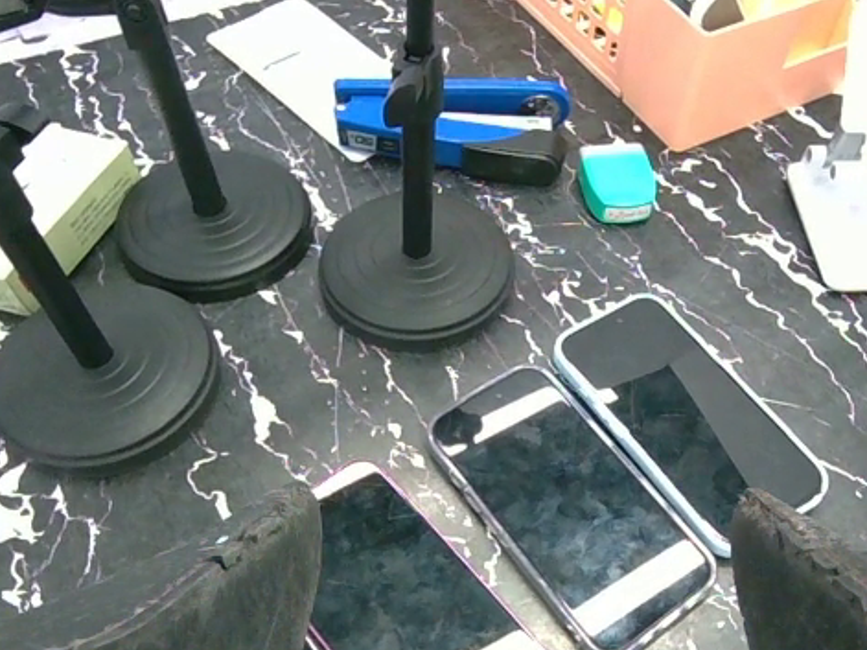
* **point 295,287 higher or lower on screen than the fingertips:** Higher.
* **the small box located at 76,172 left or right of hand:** Left.
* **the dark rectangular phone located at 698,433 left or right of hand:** Right.
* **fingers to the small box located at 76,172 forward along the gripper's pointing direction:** 304 millimetres.
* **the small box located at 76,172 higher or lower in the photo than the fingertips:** Higher.
